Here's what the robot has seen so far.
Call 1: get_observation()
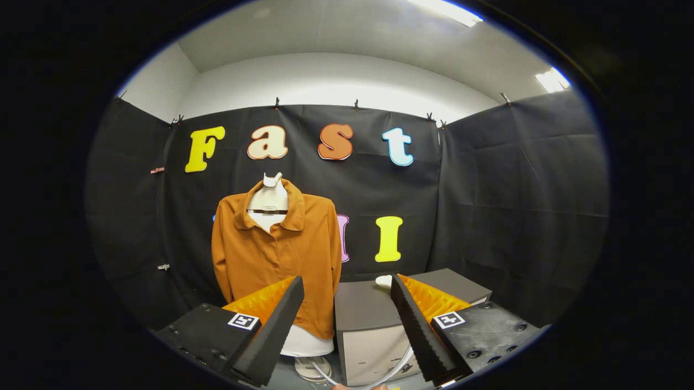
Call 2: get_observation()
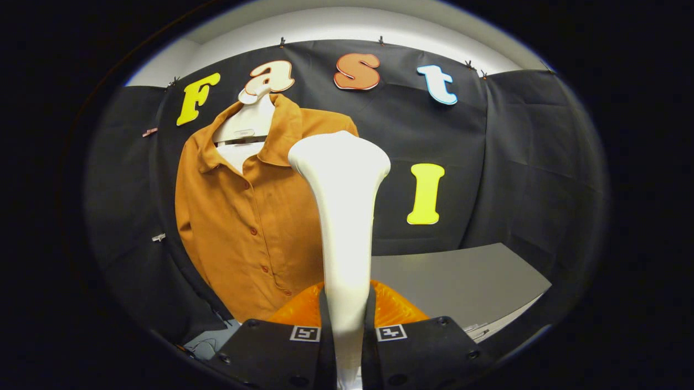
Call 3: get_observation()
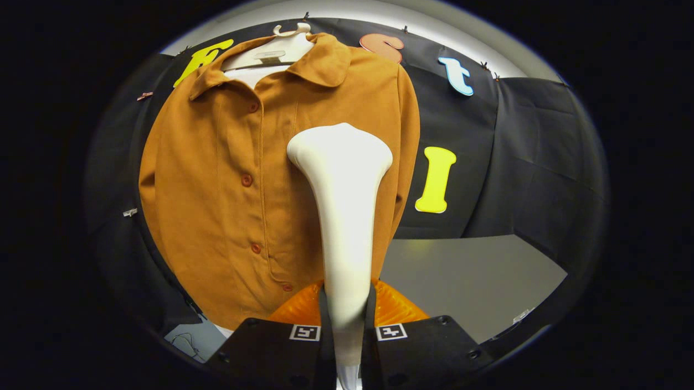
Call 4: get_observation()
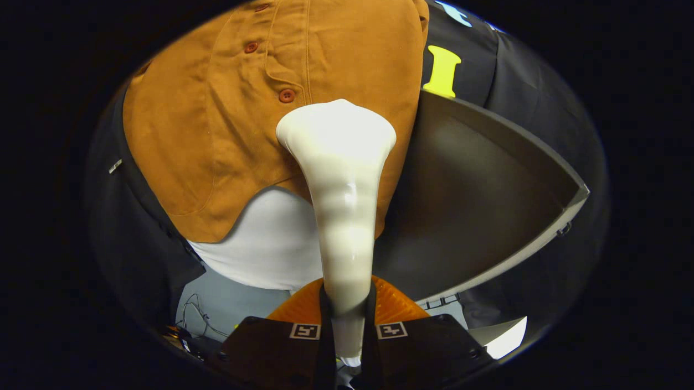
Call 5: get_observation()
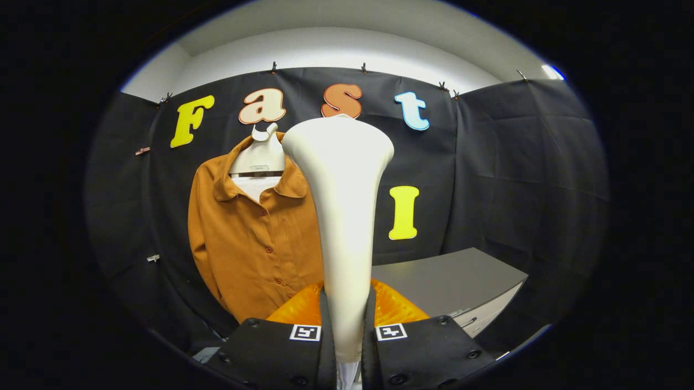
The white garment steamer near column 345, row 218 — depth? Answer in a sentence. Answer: Its depth is about 10.5 centimetres.
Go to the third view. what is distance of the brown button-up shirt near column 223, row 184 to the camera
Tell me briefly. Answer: Somewhere near 18.2 centimetres.
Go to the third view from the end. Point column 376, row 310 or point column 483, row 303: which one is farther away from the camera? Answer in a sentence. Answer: Point column 483, row 303, it's more distant.
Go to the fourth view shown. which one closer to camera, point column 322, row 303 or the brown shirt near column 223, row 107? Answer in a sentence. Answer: Point column 322, row 303 is closest.
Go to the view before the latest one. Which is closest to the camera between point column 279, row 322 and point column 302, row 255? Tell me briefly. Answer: Going with point column 279, row 322.
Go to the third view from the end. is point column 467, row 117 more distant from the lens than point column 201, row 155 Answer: Yes.
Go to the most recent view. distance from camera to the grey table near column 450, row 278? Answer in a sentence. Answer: The depth is 39.7 centimetres.
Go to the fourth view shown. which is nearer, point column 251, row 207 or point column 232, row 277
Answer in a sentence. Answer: I'd say point column 251, row 207.
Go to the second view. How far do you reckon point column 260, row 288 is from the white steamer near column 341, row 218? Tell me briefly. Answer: About 35.2 centimetres, straight-line.
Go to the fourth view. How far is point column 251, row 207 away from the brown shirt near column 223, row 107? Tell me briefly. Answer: Best guess: 13.8 centimetres.
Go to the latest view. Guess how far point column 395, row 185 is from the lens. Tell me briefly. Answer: Maybe 84.4 centimetres.
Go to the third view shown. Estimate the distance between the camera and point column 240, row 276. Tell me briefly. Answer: About 20.4 centimetres.
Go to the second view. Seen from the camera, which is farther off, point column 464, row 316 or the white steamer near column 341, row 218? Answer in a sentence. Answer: That would be point column 464, row 316.
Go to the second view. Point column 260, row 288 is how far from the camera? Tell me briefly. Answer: 31.4 centimetres or so.
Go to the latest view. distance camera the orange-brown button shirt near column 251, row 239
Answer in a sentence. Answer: It's roughly 35.2 centimetres from the lens.
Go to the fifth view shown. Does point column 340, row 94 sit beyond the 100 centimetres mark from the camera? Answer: No.
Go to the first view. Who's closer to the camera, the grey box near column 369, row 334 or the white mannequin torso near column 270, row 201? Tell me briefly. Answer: Looks like the grey box.
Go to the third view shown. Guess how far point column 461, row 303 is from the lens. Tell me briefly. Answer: Maybe 16.7 centimetres.
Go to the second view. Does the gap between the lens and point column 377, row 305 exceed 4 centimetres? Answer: Yes.
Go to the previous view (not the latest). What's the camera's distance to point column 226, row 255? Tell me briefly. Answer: 23.6 centimetres.
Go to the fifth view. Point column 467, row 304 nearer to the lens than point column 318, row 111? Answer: Yes.
